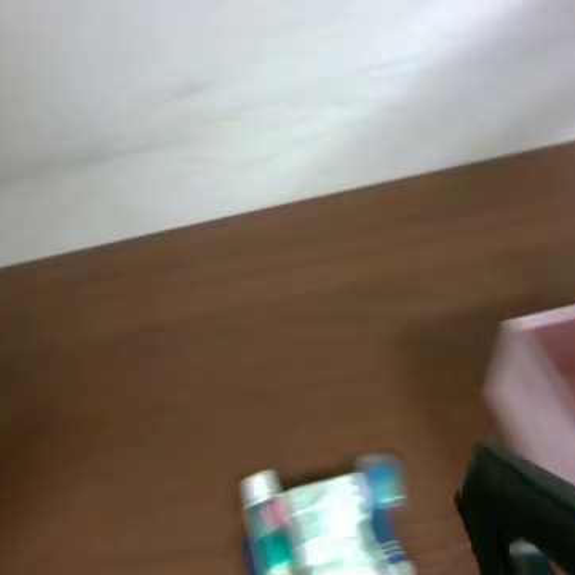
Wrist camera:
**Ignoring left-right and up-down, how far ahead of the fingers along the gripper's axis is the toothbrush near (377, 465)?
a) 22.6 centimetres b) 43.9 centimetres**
a

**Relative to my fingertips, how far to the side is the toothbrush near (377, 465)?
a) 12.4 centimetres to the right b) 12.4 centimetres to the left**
a

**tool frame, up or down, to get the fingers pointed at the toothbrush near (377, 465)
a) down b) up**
a

